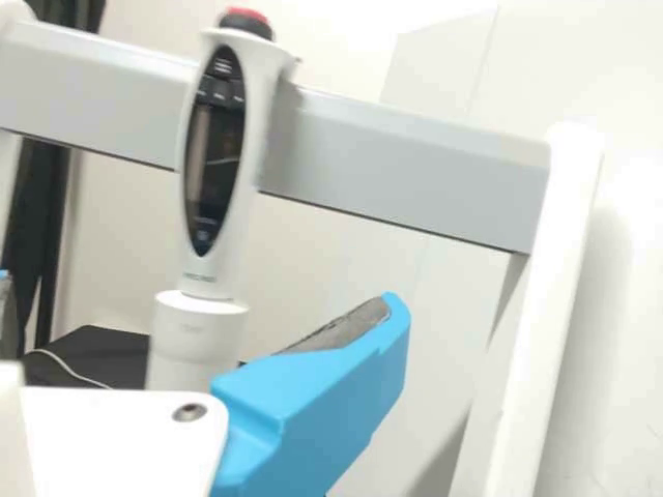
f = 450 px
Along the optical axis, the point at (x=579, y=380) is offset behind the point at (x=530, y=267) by 3.2 centimetres.
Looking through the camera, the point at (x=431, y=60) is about 38.6 centimetres away.
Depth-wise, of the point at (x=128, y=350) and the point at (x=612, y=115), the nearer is the point at (x=612, y=115).
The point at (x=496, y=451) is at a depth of 19.1 centimetres.
